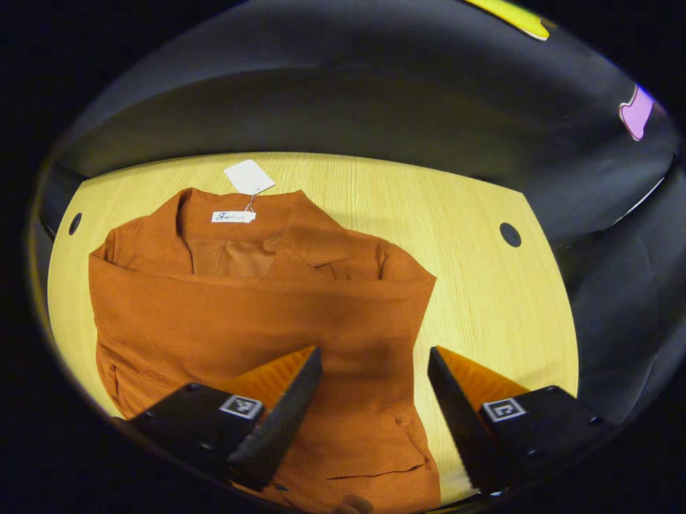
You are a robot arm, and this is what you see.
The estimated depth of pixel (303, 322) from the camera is 22.5 cm.
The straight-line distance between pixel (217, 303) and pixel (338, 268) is 14.7 cm.
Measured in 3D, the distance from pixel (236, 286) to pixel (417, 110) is 32.6 cm.
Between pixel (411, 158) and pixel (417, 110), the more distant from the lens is pixel (411, 158).
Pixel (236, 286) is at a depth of 23.2 cm.
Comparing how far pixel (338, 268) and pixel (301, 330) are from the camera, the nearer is pixel (301, 330).
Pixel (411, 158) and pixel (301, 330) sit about 33.6 cm from each other.
